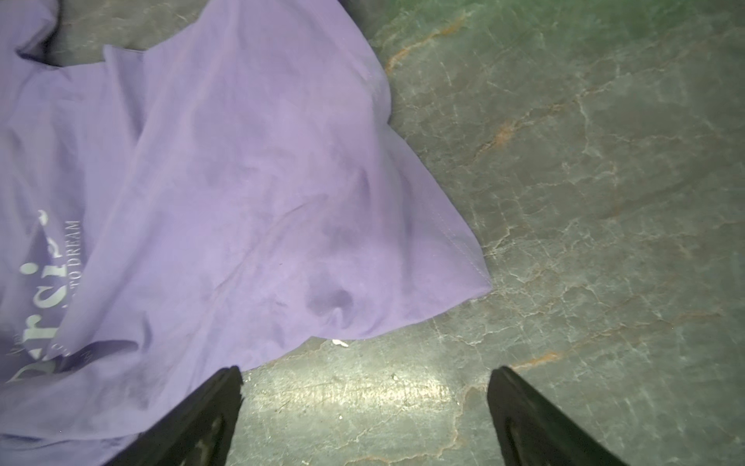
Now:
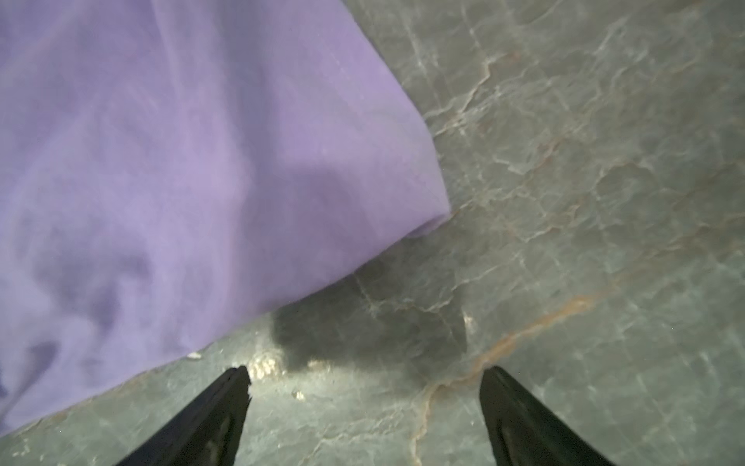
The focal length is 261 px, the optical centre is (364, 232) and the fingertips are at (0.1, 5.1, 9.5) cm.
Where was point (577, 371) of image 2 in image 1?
[551, 395]
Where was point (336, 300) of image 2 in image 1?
[421, 330]
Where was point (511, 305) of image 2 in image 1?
[515, 350]
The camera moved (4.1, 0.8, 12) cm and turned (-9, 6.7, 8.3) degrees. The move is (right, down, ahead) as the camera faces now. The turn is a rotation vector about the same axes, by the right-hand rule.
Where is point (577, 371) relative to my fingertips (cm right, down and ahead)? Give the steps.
In image 1: (551, 395)
Lens distortion: small
Without the rotation = (551, 395) rotated by (9, -6.7, -8.3) degrees = (513, 312)
Disparity in x = 513 − 577 = -64 px
Pixels from centre = 513 − 364 = 149 px
Depth = (focal length × move right − pixels from centre × move ahead) / disparity = (261 × 4.1 − 149 × 12) / (-64) = (1070.1 − 1788) / (-64) = -717.9 / (-64) = 11.2 cm
Right of the camera ≈ 9.2 cm
Down from the camera ≈ 5.6 cm
From the fingertips = (right, down, depth) − fingertips = (9.2, 5.6, 11.2) − (0.1, 5.1, 9.5) = (9.1, 0.5, 1.7) cm
If I closed now, would that point be between the fingertips? no
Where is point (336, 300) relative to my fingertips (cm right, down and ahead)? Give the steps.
In image 1: (421, 330)
Lens distortion: small
Without the rotation = (421, 330) rotated by (9, -6.7, -8.3) degrees = (398, 278)
Disparity in x = 398 − 336 = 62 px
Pixels from centre = 398 − 364 = 34 px
Depth = (focal length × move right − pixels from centre × move ahead) / disparity = (261 × 4.1 − 34 × 12) / 62 = (1070.1 − 408) / 62 = 662.1 / 62 = 10.7 cm
Right of the camera ≈ -1.2 cm
Down from the camera ≈ 2.6 cm
From the fingertips = (right, down, depth) − fingertips = (-1.2, 2.6, 10.7) − (0.1, 5.1, 9.5) = (-1.3, -2.5, 1.2) cm
If I closed now, would that point be between the fingertips? no
